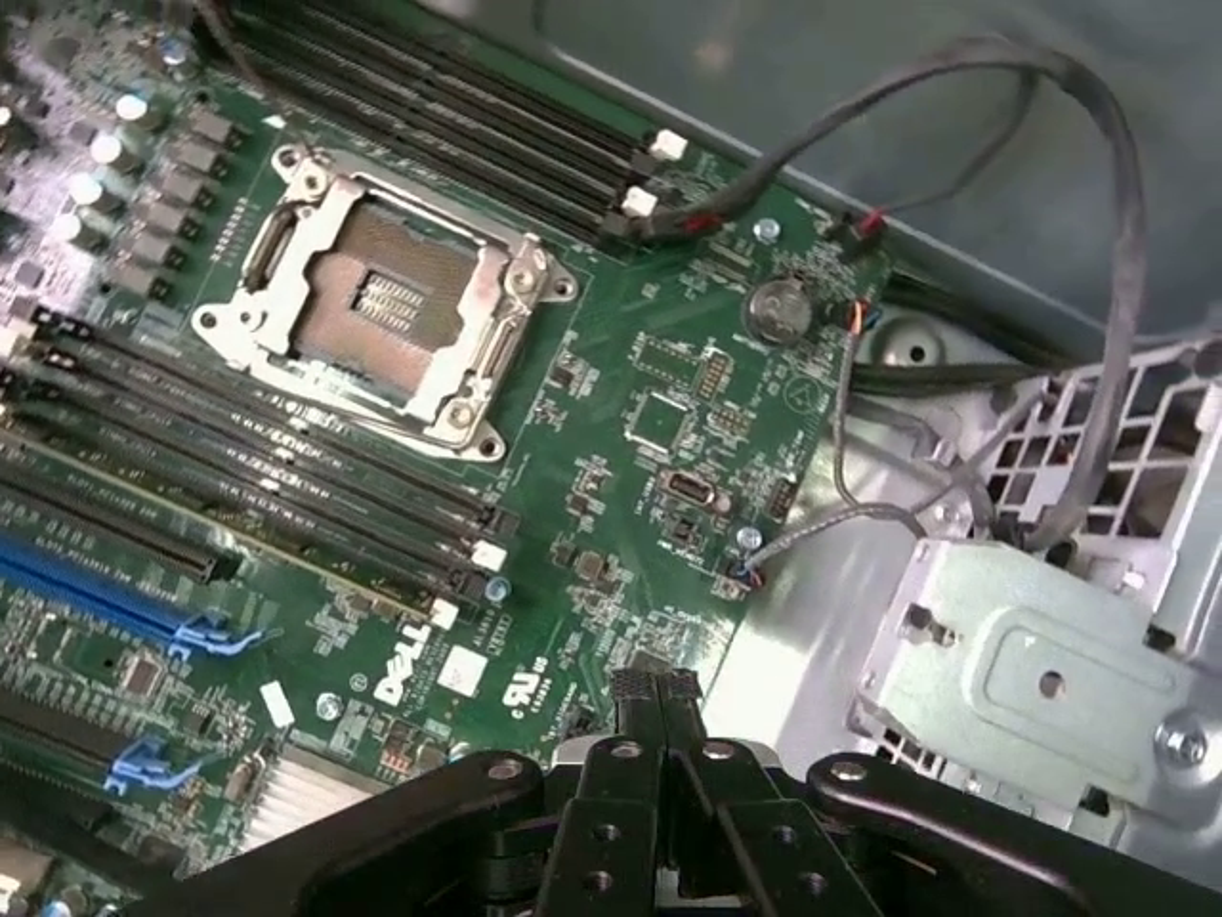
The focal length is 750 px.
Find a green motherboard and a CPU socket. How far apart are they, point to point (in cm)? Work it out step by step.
Green motherboard: at (659, 428), depth ≈ 24.2 cm
CPU socket: at (384, 300), depth ≈ 23.4 cm
Difference in the image plane ≈ 9.5 cm
Depth difference = 24.2 - 23.4 = 0.8 cm
Straight-line distance = √(difference in the image plane² + depth difference²) = √(9.5² + 0.8²) = 9.5 cm
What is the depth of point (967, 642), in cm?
16.5
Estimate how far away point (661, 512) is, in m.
0.241
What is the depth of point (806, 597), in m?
0.256
